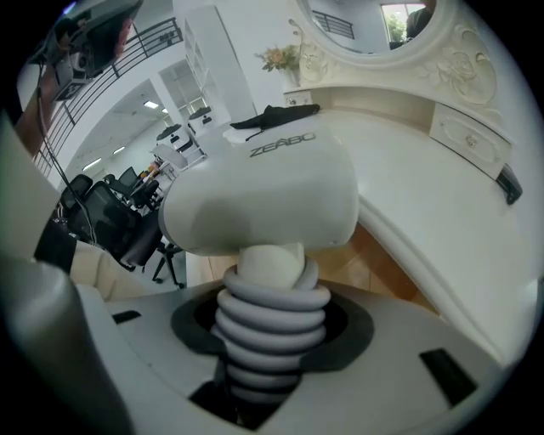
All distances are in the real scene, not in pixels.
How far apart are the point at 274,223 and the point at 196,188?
5.8 centimetres

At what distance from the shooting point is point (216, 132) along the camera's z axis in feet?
3.104

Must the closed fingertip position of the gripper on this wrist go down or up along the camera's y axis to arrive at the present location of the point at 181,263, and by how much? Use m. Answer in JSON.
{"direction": "down", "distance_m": 0.484}

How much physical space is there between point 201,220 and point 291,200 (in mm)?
63

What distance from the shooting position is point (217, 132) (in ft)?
3.131

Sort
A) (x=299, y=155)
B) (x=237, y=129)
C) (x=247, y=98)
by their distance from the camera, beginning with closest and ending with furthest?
(x=299, y=155) < (x=237, y=129) < (x=247, y=98)

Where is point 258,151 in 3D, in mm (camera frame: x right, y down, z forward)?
(-7, -37, 70)

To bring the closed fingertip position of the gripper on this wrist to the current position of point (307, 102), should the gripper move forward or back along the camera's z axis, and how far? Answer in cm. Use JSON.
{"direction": "forward", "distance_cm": 26.6}

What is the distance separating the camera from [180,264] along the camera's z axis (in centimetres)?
119.6

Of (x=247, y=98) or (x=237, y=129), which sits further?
(x=247, y=98)

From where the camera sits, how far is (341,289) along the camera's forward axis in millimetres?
73

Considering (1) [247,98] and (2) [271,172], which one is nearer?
(2) [271,172]

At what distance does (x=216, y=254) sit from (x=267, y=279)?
54 mm

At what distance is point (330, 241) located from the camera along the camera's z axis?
3.02 inches

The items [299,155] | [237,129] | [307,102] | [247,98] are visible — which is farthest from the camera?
[247,98]

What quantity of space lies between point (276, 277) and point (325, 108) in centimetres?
54.6

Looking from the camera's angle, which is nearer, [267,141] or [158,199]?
[267,141]

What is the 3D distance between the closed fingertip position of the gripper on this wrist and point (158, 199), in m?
2.698

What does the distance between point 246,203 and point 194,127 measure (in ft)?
8.230

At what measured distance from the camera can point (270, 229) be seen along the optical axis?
7.4 centimetres

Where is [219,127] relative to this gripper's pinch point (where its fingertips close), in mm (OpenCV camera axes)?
(-439, -808, 830)

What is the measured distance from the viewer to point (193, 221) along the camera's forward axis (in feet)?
0.278

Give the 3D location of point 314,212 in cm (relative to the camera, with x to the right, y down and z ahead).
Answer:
(2.3, -0.1, 6.6)

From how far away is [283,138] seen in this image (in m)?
0.069

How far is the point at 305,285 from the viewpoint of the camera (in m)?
0.067

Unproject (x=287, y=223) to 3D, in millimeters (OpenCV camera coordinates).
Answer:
(9, 5, 71)

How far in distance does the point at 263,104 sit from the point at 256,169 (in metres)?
1.160
